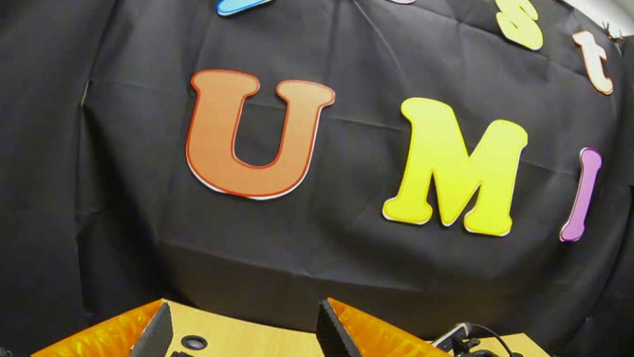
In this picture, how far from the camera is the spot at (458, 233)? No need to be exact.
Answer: It's roughly 612 millimetres from the lens.
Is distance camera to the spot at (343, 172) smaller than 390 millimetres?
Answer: No
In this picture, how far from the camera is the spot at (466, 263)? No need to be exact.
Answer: Close to 609 millimetres.
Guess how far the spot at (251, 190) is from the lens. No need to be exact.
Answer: That's 589 millimetres.
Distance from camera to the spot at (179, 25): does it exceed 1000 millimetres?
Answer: No
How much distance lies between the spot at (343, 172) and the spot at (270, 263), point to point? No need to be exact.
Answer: They're about 254 millimetres apart.
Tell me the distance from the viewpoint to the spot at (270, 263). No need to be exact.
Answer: 589 millimetres.
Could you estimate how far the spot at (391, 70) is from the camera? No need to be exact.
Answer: It's about 637 millimetres away.
